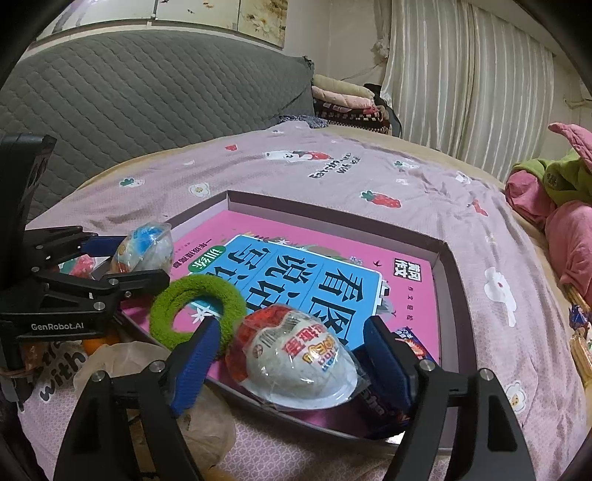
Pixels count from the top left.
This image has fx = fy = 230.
Please determine whether pixel 126,219 is closer to the camera than the white egg near 300,359.
(A) No
(B) Yes
(A) No
In the actual world, the white egg near 300,359 is how far from pixel 450,306?
(A) 15.9 cm
(B) 24.1 cm
(A) 15.9 cm
Pixel 450,306 is how far from the camera?
(A) 16.5 cm
(B) 45.1 cm
(C) 74.5 cm
(D) 27.3 cm
(A) 16.5 cm
